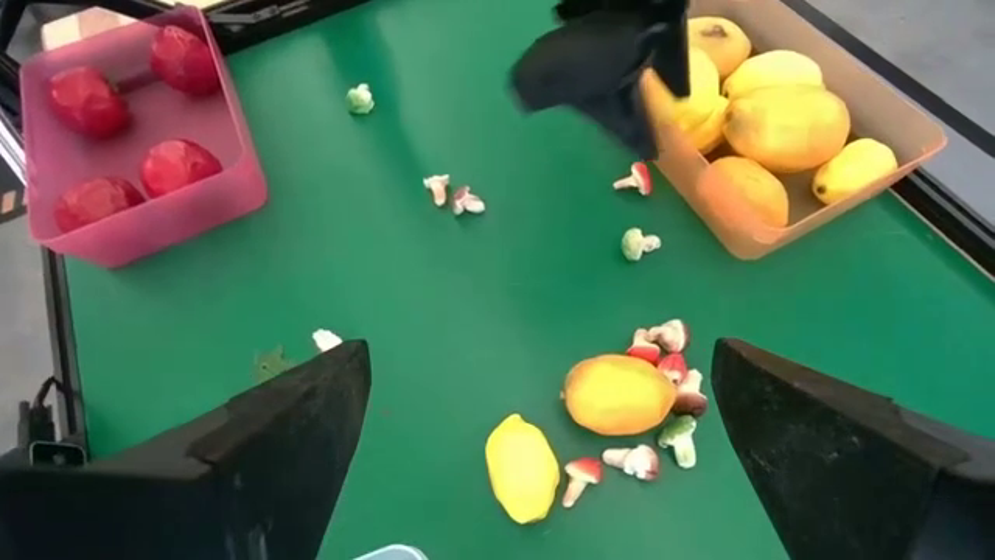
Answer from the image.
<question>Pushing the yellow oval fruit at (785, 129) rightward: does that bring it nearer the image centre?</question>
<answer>No.</answer>
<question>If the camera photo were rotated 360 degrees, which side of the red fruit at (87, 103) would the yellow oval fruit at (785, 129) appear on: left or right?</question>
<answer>Right.</answer>
